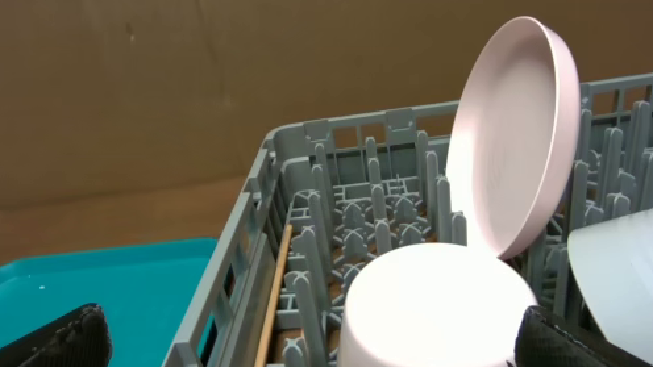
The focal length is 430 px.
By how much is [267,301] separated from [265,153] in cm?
15.3

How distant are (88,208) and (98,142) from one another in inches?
3.94

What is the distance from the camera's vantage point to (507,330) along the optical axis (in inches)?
7.95

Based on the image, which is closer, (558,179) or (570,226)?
(558,179)

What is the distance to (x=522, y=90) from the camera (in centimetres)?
33.4

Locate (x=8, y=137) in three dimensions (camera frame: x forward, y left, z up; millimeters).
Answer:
(611, 473, 68)

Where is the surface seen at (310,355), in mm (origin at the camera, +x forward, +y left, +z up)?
(283, 11, -113)

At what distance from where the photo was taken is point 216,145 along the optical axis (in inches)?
24.16

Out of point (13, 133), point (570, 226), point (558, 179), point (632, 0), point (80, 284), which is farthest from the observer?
point (13, 133)

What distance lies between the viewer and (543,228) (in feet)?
0.843

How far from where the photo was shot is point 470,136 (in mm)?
392

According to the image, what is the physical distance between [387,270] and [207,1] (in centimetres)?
43.2

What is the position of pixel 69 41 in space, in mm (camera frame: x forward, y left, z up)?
(545, 342, 189)

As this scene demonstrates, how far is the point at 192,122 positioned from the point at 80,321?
0.546 metres

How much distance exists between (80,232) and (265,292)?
13.97 inches

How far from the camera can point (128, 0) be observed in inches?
20.58

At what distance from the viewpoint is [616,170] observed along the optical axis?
409 millimetres

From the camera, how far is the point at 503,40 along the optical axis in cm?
33.7

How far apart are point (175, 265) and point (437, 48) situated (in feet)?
1.358

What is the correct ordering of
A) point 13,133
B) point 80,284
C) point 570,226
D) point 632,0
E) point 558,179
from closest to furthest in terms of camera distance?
point 558,179 → point 570,226 → point 80,284 → point 632,0 → point 13,133

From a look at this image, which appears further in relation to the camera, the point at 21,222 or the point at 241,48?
the point at 21,222

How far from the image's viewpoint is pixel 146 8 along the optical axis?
20.76 inches
